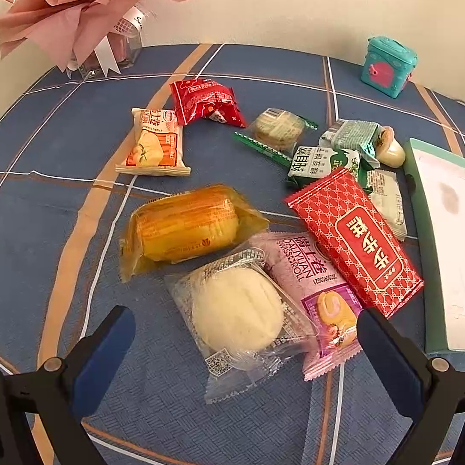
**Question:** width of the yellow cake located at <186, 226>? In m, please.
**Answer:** The yellow cake located at <186, 226>: about 0.045 metres.

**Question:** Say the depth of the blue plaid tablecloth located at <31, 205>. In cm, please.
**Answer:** 22.4 centimetres.

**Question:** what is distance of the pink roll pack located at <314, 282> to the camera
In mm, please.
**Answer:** 160 millimetres or so.

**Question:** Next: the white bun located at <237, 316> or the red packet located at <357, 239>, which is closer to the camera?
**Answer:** The white bun is closer to the camera.

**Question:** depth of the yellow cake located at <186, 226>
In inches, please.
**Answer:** Depth: 6.6 inches.

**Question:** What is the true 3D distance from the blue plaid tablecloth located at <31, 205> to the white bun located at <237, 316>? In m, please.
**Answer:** I'd say 0.260 metres.

